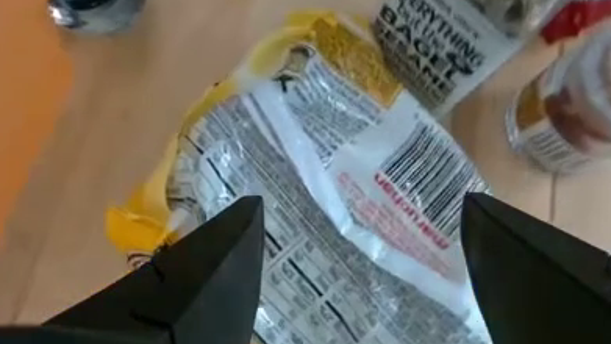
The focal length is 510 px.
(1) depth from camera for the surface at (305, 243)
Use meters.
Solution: 0.147 meters.
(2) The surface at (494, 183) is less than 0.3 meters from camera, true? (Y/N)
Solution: Y.
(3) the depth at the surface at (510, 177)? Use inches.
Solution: 7.6 inches.
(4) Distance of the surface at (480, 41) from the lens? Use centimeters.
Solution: 14.1 centimeters.
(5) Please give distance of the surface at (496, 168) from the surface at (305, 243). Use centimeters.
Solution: 9.0 centimeters.
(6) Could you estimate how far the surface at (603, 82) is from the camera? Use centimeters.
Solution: 15.1 centimeters.
